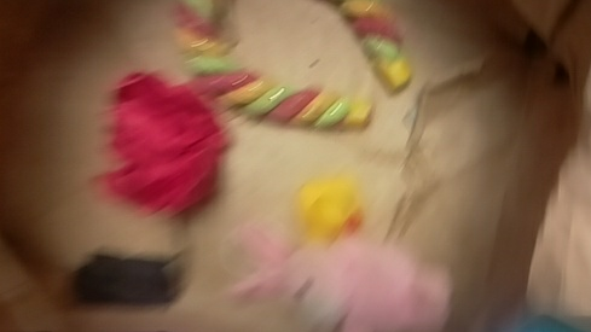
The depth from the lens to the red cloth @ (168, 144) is 151 millimeters.
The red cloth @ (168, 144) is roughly 41 millimeters across.
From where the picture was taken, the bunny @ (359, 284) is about 172 millimeters away.
